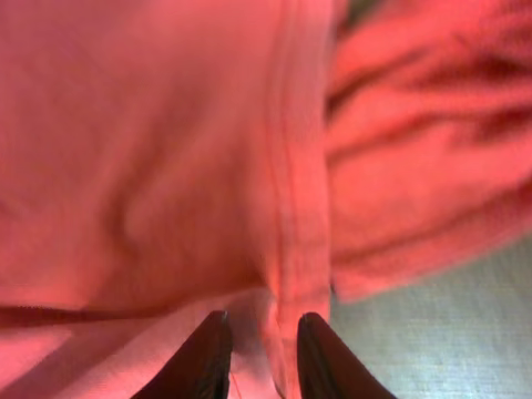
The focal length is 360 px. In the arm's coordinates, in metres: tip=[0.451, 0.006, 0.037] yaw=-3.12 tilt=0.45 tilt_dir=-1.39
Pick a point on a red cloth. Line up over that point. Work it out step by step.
Red cloth: at (149, 190)
Where the gripper would land: (270, 294)
Gap right in the picture ≈ -0.048 m
Gap up in the picture ≈ 0.039 m
Picture right, in the arm's axes = (cos(yaw), sin(yaw)) = (cos(-3.12), sin(-3.12)) = (-1.000, -0.022)
Picture up, in the arm's axes = (-sin(yaw), cos(yaw)) = (0.022, -1.000)
Move = gap right · picture right + gap up · picture up = -0.048 · (-1.000, -0.022) + 0.039 · (0.022, -1.000) = (0.049, -0.038) m
Goal = tip + move = (0.451, 0.006) + (0.049, -0.038) = (0.500, -0.032) m
Distance to move = √(0.049² + (-0.038)²) = 0.062 m
Lined up before moving (within 0.02 m)? 0.062 ≥ 0.02, so no
